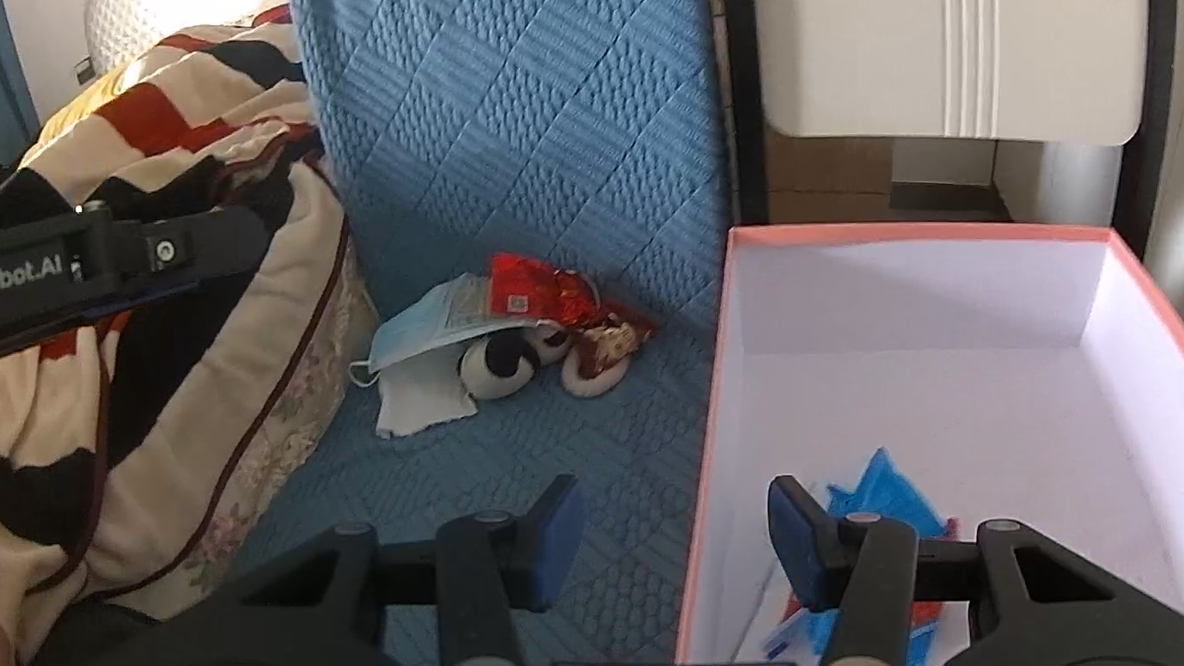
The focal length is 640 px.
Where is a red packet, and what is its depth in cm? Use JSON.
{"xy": [532, 289], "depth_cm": 49.9}
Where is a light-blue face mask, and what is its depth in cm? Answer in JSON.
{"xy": [429, 323], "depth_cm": 51.6}
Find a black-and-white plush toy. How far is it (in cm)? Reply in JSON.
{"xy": [502, 362], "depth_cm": 48.7}
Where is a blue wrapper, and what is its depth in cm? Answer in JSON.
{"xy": [884, 495], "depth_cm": 34.0}
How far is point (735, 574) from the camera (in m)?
0.359
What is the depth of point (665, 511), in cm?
41.0
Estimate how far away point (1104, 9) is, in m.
0.330
